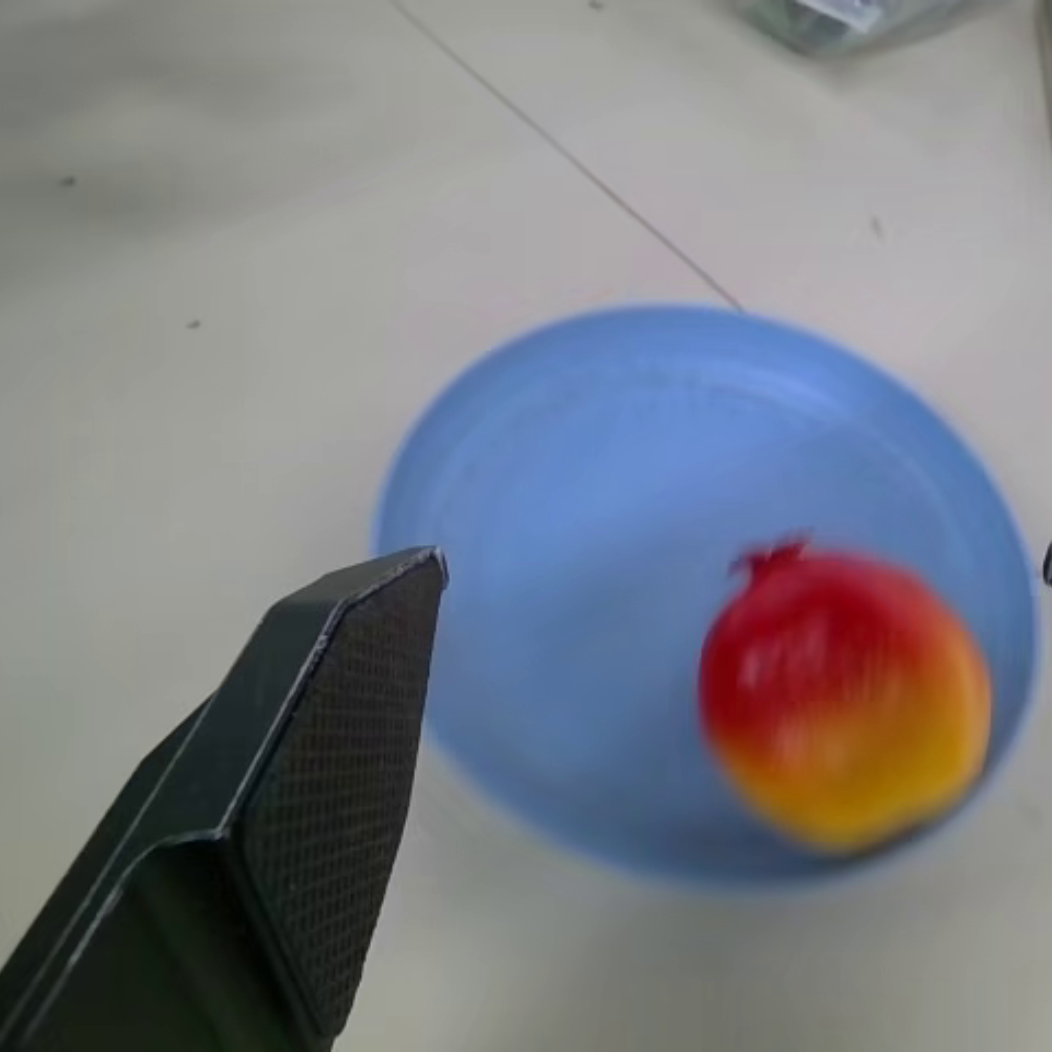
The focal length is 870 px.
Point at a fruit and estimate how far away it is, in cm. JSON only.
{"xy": [844, 698], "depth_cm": 18.5}
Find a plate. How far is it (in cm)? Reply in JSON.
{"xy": [588, 505], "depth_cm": 27.7}
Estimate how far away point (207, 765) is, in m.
0.062
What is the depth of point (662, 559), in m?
0.269
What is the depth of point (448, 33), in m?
0.431
